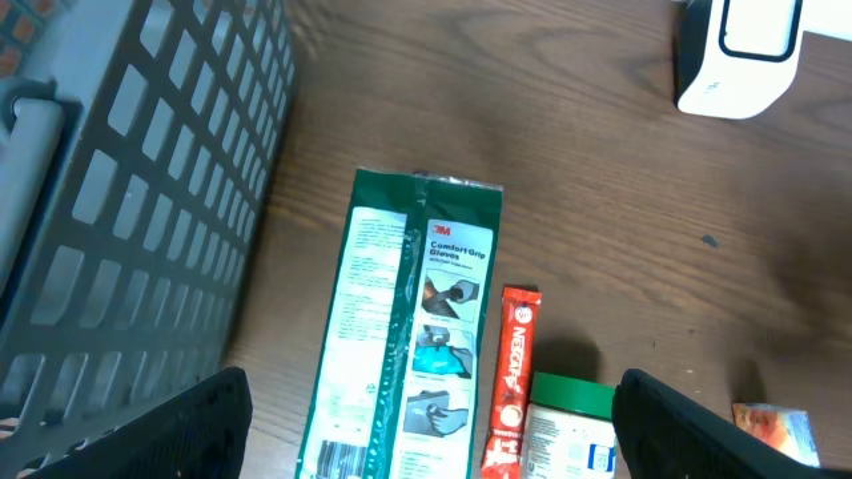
sideways and vertical correction to aim the gripper at the long green glove package at (392, 417)?
A) 0.03m left / 0.21m up B) 0.03m right / 0.21m down C) 0.03m right / 0.21m up D) 0.03m left / 0.21m down

D) 0.03m left / 0.21m down

Is the red packet at (522, 301) located on the left relative to the gripper in this image?
A) No B) Yes

A) No

Tell me how much farther the gripper must advance to line up with the long green glove package at (392, 417).
A) 0.05m B) 0.12m C) 0.08m D) 0.17m

D) 0.17m

